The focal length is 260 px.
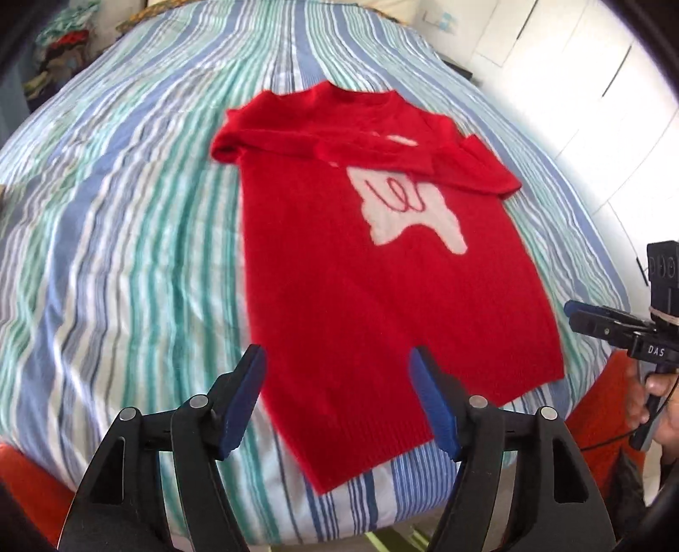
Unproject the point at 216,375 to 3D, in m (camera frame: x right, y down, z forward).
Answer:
(-0.083, 0.065, 0.161)

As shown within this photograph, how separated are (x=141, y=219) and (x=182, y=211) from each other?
46mm

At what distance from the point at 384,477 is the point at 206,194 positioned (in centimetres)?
29.1

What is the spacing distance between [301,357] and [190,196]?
0.192 m

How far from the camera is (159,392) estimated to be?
5.66 inches

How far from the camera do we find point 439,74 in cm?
70.2

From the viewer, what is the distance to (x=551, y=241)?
35.6 centimetres

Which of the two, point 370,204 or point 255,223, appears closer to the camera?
point 255,223

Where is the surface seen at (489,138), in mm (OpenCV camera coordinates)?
(356, -334, 471)

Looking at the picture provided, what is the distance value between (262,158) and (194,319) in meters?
0.189

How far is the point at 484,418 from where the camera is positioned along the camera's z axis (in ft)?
0.207

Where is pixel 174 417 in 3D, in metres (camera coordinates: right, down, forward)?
(-0.049, 0.041, 0.061)

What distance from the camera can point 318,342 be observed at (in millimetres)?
189

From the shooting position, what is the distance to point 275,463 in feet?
0.448

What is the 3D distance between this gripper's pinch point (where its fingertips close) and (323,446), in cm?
7.9

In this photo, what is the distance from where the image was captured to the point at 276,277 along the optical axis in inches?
8.10

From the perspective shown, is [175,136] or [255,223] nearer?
[255,223]

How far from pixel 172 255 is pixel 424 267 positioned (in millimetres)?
232

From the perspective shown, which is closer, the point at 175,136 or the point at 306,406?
the point at 306,406

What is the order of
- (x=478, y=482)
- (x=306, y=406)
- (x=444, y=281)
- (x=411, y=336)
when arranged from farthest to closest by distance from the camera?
(x=444, y=281) → (x=411, y=336) → (x=306, y=406) → (x=478, y=482)

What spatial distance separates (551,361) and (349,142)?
363mm

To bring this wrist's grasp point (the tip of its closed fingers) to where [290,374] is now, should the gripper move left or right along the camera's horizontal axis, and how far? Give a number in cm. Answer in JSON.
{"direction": "left", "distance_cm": 3.1}

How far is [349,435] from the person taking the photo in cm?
15.9

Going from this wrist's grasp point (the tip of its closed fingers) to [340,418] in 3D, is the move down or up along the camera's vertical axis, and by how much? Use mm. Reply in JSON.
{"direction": "down", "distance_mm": 60}

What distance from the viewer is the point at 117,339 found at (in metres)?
0.152

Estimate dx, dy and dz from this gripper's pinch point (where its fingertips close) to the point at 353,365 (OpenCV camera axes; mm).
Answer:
(13, 27, 56)

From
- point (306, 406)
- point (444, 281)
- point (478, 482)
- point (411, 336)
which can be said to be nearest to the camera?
point (478, 482)
